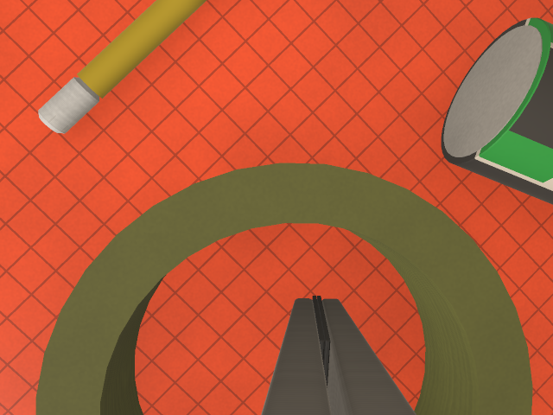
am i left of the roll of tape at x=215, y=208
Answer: no
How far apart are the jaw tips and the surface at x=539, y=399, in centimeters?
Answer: 7.0 cm
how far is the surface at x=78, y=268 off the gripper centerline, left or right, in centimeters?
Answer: 5.8 cm left
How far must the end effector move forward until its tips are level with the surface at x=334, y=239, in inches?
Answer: 0.6 in
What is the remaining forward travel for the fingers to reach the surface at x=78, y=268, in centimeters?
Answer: 0.8 cm
